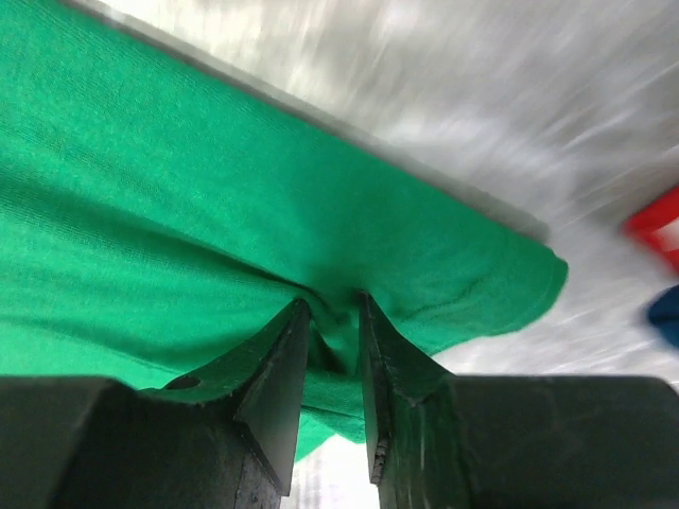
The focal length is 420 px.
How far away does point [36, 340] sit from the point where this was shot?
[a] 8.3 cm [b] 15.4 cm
b

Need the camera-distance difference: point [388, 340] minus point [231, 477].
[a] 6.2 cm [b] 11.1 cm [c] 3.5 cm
c

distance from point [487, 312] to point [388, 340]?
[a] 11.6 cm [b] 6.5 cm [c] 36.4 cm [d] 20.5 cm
b

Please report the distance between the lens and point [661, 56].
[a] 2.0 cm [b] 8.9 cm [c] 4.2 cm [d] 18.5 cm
b

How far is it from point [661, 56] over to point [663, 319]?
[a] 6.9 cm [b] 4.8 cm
a

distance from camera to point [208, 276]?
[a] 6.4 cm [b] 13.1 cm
b

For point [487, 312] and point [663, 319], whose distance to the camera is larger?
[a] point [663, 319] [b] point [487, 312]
b

